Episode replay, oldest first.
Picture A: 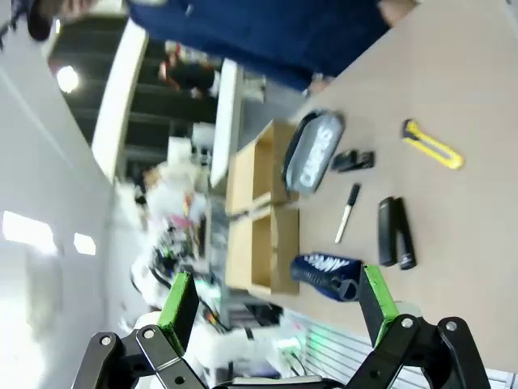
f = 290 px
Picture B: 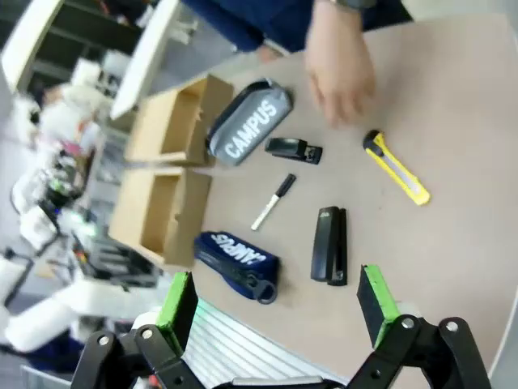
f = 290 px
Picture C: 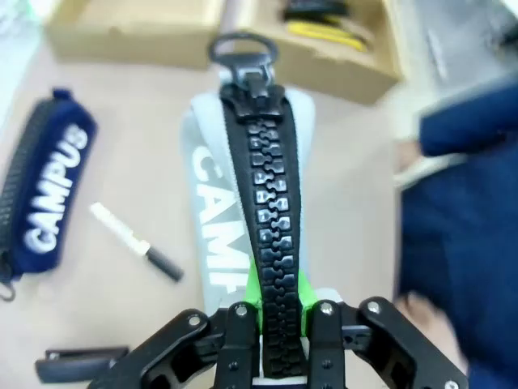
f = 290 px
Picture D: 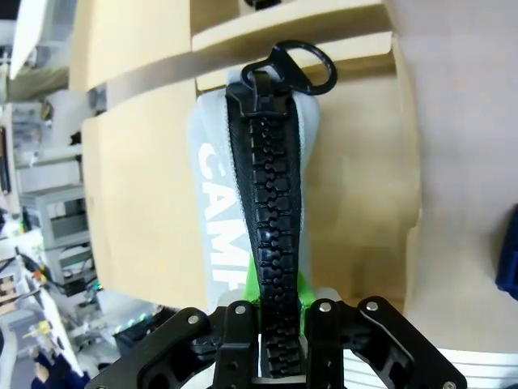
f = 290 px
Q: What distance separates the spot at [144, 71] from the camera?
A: 0.42 meters.
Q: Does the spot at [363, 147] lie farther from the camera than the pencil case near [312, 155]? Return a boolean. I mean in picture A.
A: False
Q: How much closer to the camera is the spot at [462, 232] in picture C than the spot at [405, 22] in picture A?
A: 0.10 meters.
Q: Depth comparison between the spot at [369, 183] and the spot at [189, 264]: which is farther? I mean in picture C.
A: The spot at [369, 183].
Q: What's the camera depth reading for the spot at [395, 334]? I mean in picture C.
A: 0.09 meters.
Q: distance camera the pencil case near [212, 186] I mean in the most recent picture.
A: 0.15 meters.
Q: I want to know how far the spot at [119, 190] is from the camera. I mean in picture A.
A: 5.93 meters.
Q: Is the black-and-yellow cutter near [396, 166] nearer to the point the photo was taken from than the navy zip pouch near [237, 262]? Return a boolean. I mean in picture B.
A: True
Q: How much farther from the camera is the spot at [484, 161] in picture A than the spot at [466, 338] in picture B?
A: 0.23 meters.
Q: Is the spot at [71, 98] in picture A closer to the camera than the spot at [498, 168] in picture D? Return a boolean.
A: False
